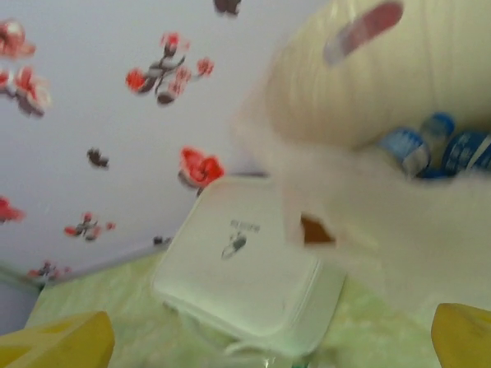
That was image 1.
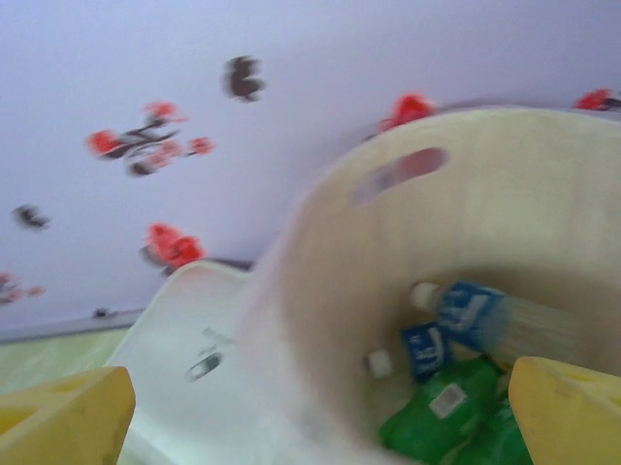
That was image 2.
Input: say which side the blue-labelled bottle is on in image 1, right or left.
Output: right
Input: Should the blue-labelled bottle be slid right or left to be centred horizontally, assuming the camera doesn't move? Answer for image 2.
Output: left
